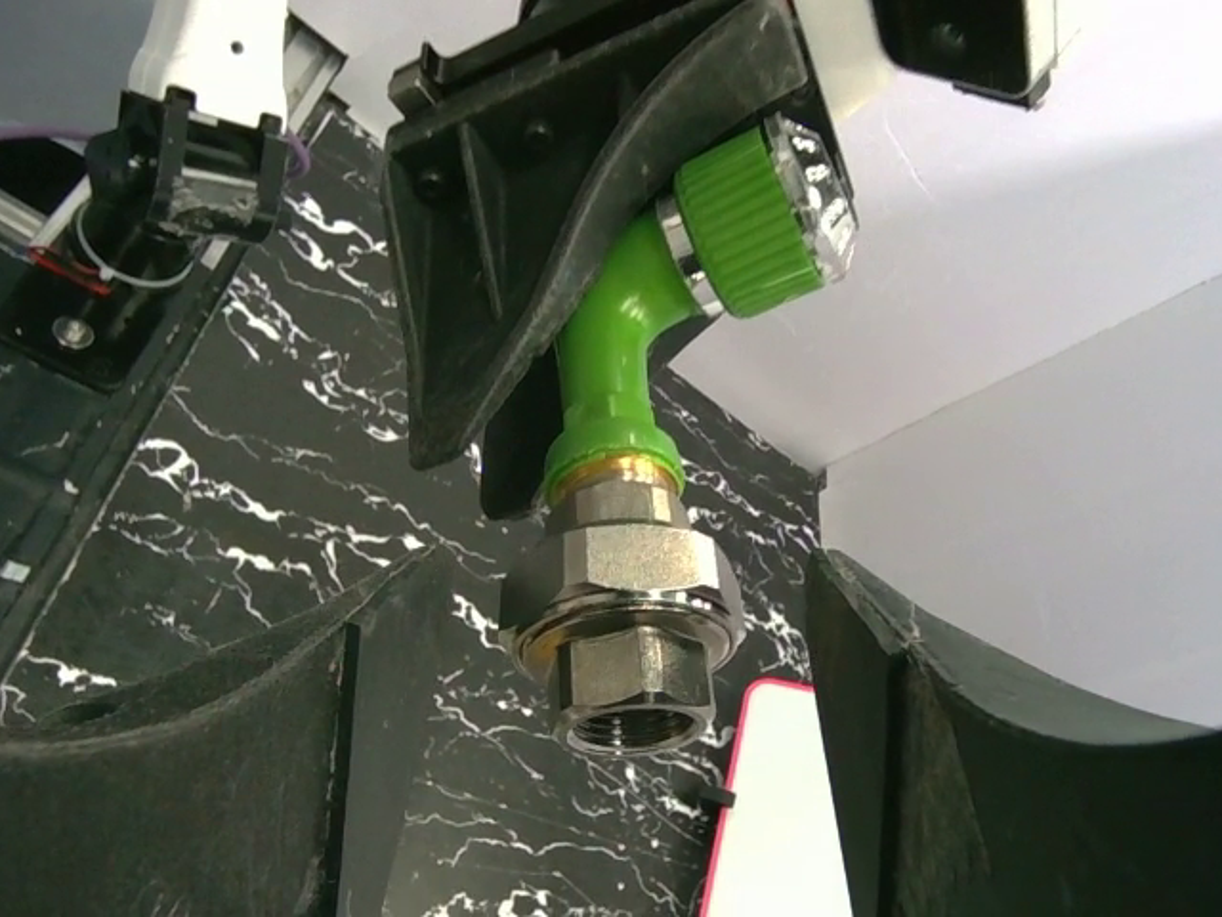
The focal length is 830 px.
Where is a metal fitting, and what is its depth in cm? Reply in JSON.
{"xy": [621, 602], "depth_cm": 12.7}
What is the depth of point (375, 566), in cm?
56.4
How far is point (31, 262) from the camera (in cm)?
47.7
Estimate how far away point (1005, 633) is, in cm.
82.9
